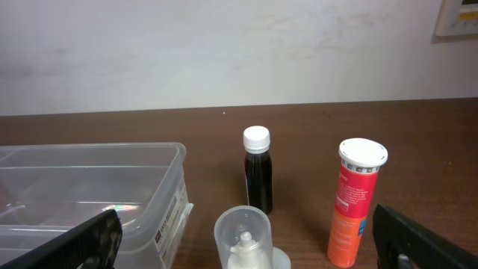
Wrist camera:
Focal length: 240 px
Teleop here, how wide is the white cap at (256, 135) so I can set the jaws in inches? Number only. 1.1
